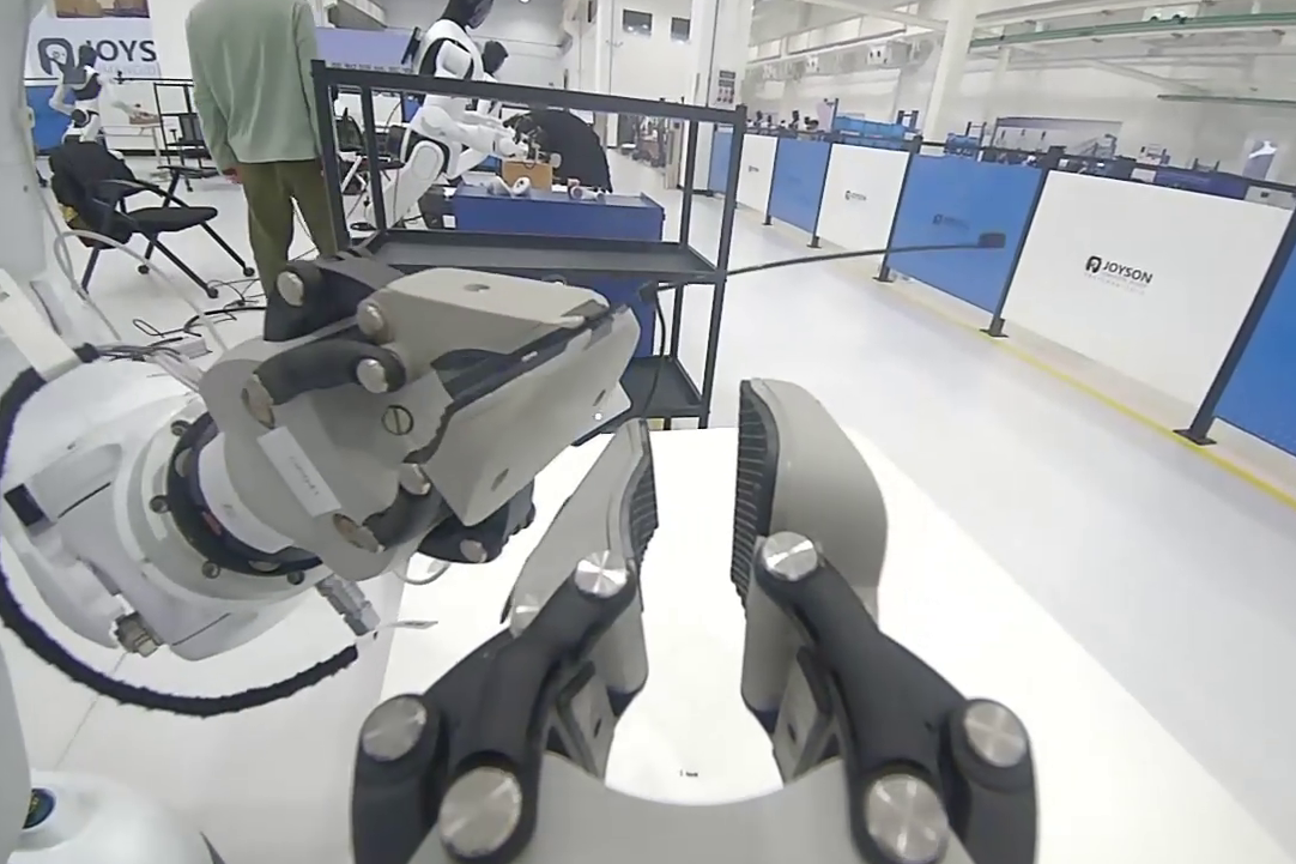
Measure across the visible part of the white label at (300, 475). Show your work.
True span ≈ 2.7 cm
Opposite edges: (268, 431), (328, 513)
Span in pixels = √((328 − 268)² + (513 − 431)²) = 102 px
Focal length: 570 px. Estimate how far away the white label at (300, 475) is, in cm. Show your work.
Depth = focal length × true span / span in pixels = 570 × 2.7 / 102 = 15.1 cm
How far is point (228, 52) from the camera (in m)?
1.836
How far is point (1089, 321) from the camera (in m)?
3.257
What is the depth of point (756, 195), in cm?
616.9
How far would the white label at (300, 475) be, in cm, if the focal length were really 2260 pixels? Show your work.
Depth = focal length × true span / span in pixels = 2260 × 2.7 / 102 = 59.8 cm
